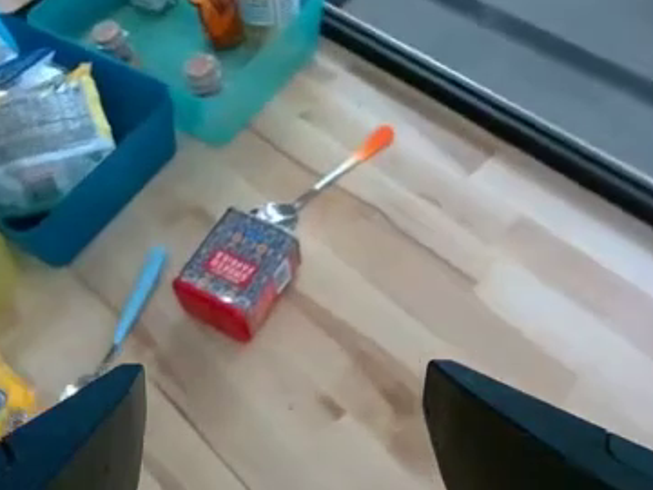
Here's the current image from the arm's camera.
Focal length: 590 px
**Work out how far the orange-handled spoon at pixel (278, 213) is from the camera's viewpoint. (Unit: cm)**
49.6 cm

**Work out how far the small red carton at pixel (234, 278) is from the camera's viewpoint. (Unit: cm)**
43.3 cm

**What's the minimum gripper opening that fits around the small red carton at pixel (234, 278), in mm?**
68 mm

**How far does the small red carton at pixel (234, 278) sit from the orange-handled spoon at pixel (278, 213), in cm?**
9.1 cm

